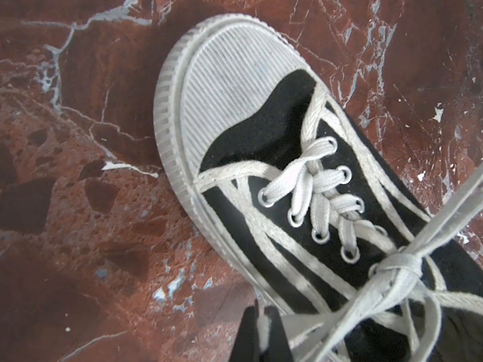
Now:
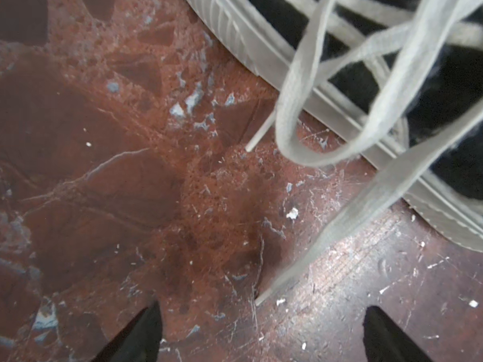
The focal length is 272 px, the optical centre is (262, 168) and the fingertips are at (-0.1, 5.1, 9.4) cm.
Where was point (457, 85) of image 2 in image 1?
[382, 352]
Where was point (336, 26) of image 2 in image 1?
[304, 287]
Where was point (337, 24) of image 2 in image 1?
[305, 286]
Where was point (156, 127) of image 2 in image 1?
[137, 310]
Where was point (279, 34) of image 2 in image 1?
[260, 275]
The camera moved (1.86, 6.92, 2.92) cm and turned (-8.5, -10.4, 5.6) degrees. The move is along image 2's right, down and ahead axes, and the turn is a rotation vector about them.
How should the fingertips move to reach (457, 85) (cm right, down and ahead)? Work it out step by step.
Same point in image 1: (382, 352)
Lens distortion: small, but non-square pixels can throw off triangulation
Depth by eye: about 7.7 cm
Right of the camera: about 5.6 cm
Down from the camera: about -2.2 cm
Offset = (right, down, depth) - fingertips = (5.6, -2.2, 7.7) - (-0.1, 5.1, 9.4) = (5.7, -7.3, -1.7) cm
Between the fingers? no
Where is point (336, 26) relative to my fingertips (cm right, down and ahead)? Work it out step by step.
Same point in image 1: (304, 287)
Lens distortion: small, but non-square pixels can throw off triangulation
Depth by eye: about 8.7 cm
Right of the camera: about 2.4 cm
Down from the camera: about -4.2 cm
Offset = (right, down, depth) - fingertips = (2.4, -4.2, 8.7) - (-0.1, 5.1, 9.4) = (2.5, -9.3, -0.7) cm
Between the fingers? no
